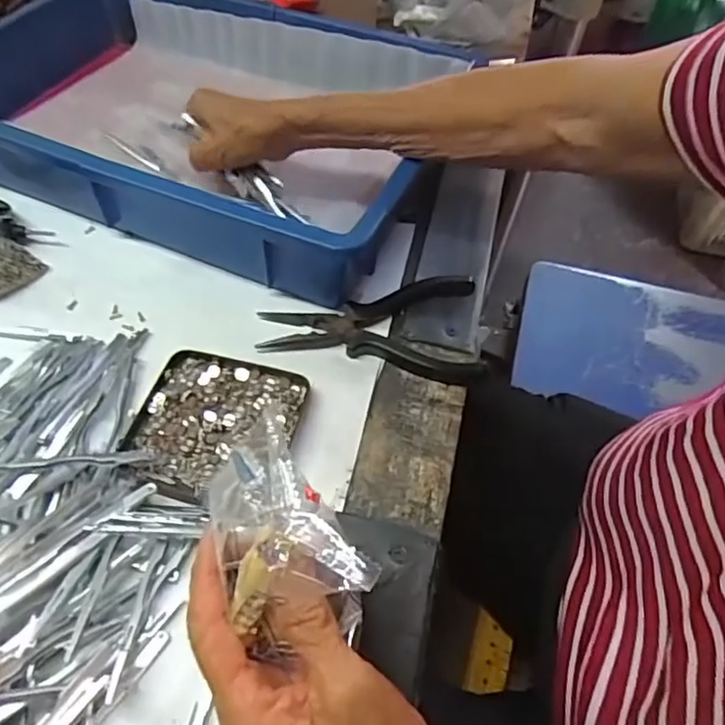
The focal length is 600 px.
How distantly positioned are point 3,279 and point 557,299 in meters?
1.063

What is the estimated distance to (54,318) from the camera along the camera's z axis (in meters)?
0.417

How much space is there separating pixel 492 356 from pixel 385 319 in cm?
83.6

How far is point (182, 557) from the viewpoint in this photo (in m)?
0.312

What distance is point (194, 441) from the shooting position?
35.5 centimetres

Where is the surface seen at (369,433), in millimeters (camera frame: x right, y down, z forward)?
(4, 45, 379)

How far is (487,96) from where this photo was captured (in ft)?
1.240

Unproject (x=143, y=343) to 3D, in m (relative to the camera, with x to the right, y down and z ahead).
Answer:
(-0.155, -0.013, 0.408)

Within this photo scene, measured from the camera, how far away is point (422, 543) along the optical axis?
0.324 m

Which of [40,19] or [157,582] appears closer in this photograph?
[157,582]

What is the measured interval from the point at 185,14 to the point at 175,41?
0.050 m

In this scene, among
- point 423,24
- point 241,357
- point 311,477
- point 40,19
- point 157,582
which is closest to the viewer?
point 157,582

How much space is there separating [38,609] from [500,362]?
41.38 inches

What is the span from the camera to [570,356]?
1.177 metres

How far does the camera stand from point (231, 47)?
64.4cm

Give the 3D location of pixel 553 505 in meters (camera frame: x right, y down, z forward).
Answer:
(0.173, 0.131, 0.564)

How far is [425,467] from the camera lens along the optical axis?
14.30 inches

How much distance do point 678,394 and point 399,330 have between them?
87.4 cm

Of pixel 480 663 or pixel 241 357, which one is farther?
pixel 480 663

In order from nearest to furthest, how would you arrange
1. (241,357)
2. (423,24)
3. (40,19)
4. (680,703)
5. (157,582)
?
(680,703) → (157,582) → (241,357) → (40,19) → (423,24)

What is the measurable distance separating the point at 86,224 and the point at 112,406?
19.9 centimetres

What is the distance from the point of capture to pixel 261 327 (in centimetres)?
42.2

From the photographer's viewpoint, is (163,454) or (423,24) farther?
(423,24)
